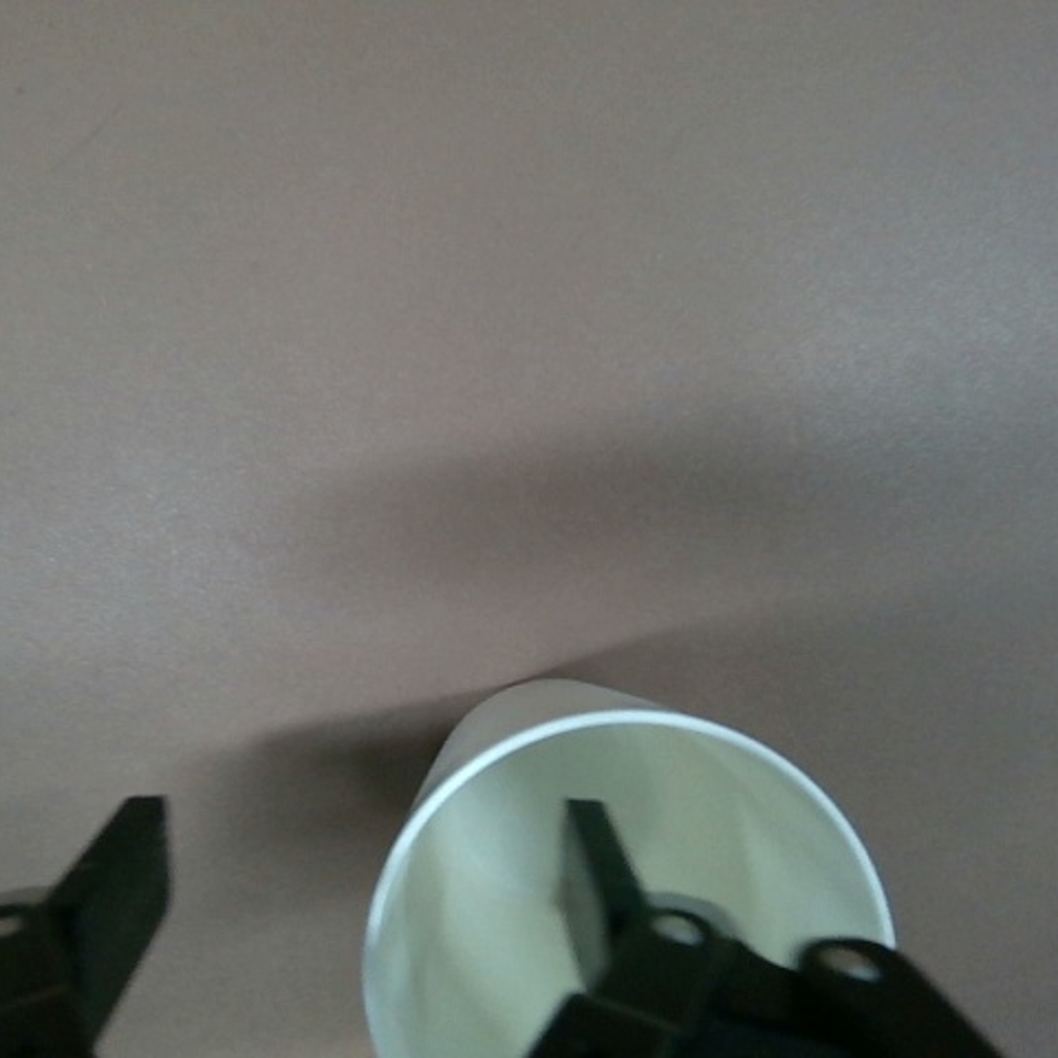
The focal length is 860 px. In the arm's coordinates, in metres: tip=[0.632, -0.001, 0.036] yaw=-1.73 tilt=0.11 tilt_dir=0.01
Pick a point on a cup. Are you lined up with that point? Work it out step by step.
Cup: pixel (726, 827)
Spot straight below the gripper: (378, 800)
Gap right in the image ~ 0.077 m
Gap up in the image ~ -0.001 m
Image right, in the arm's axes = (cos(yaw), sin(yaw)) = (cos(-1.73), sin(-1.73)) = (-0.159, -0.987)
Image up, in the arm's axes = (-sin(yaw), cos(yaw)) = (0.987, -0.159)
Move = gap right * image right + gap up * image up = 0.077 * (-0.159, -0.987) + (-0.001) * (0.987, -0.159) = (-0.013, -0.076) m
New position = tip + move = (0.632, -0.001) + (-0.013, -0.076) = (0.619, -0.077) m
Distance to move = sqrt((-0.013)**2 + (-0.076)**2) = 0.077 m
Lined up (within 0.02 m)? 0.077 >= 0.02, so no
